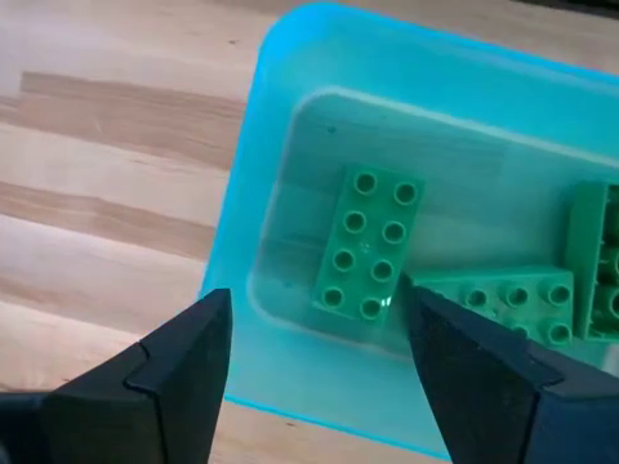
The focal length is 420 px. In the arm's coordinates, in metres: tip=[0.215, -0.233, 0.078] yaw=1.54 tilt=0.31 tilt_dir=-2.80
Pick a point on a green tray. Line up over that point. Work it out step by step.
Green tray: pixel (250, 258)
Spot straight below the gripper: (327, 266)
Gap right in the image ≈ -0.036 m
Gap up in the image ≈ 0.001 m
Image right, in the arm's axes = (cos(yaw), sin(yaw)) = (cos(1.54), sin(1.54)) = (0.031, 1.000)
Image up, in the arm's axes = (-sin(yaw), cos(yaw)) = (-1.000, 0.031)
Move = gap right × image right + gap up × image up = -0.036 × (0.031, 1.000) + 0.001 × (-1.000, 0.031) = (-0.002, -0.036) m
New position = tip + move = (0.215, -0.233) + (-0.002, -0.036) = (0.213, -0.269) m
Length of the move = √((-0.002)² + (-0.036)²) = 0.036 m
Already lined up (within 0.02 m)? 0.036 ≥ 0.02, so no
